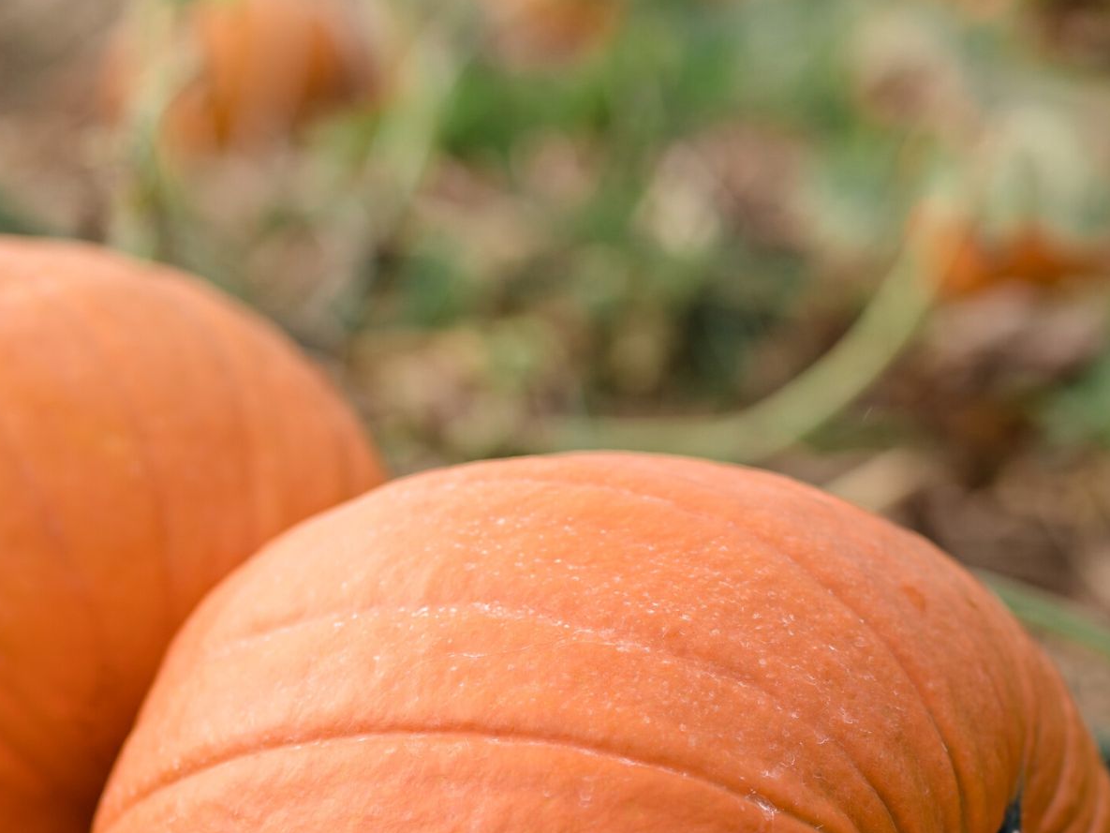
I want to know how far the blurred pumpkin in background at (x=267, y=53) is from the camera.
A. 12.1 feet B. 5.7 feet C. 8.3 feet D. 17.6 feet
B

